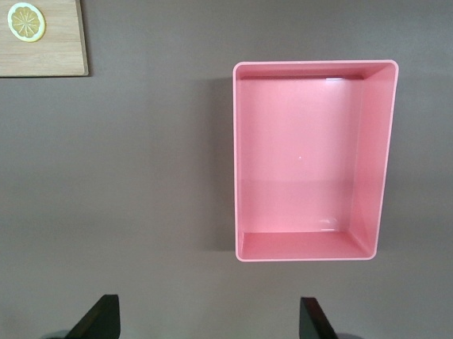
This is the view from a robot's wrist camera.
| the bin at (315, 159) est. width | 0.258 metres. |
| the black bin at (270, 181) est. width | No black bin in this image. |
